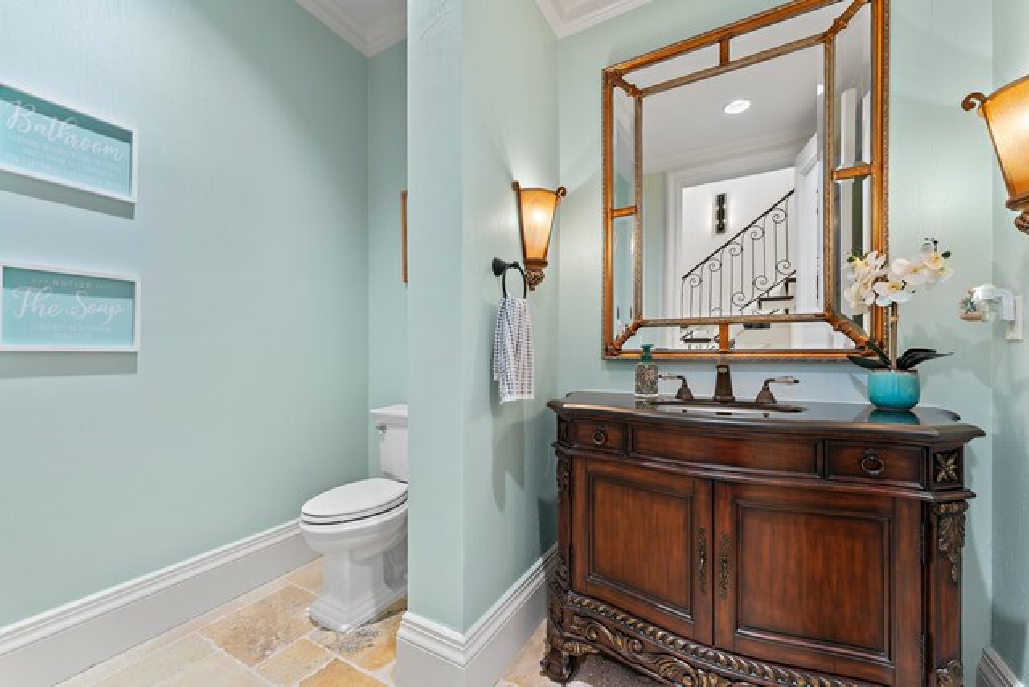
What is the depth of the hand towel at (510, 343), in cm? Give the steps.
Edge pixels: (511, 296), (511, 402)
Actual size ~ 37.8 cm
Size in the image = 402 - 296 = 106 px
Focal length ~ 430 px
Depth = focal length * actual size / size in the image = 430 * 37.8 / 106 = 153.3 cm
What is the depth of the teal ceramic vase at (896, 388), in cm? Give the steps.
Edge pixels: (866, 390), (920, 390)
Actual size ~ 16.1 cm
Size in the image = 920 - 866 = 54 px
Depth = focal length * actual size / size in the image = 430 * 16.1 / 54 = 128.2 cm
